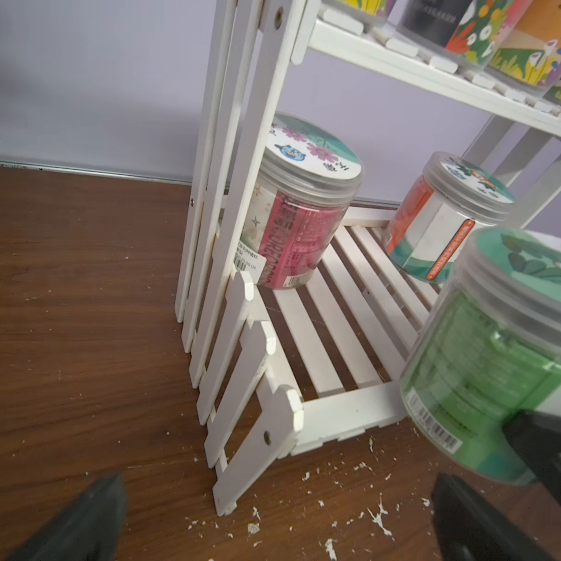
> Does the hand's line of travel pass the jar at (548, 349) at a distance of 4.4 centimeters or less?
no
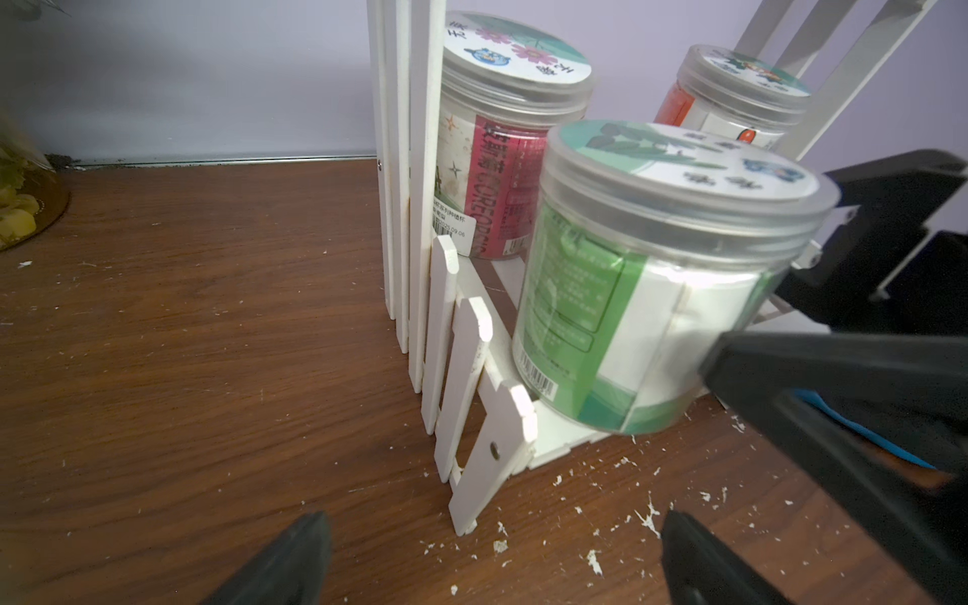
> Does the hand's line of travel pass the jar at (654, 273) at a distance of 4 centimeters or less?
no
